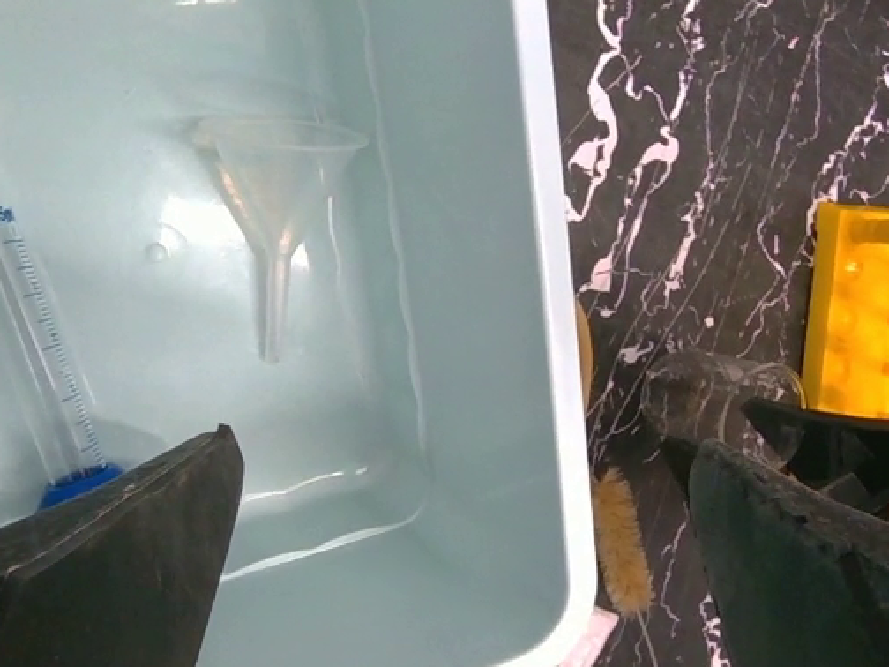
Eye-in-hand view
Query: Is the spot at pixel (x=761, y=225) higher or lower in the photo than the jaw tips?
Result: higher
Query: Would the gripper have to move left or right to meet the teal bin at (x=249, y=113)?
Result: left
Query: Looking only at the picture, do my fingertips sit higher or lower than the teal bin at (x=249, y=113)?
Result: lower
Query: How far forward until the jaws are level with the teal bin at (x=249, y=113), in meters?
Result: about 0.194 meters
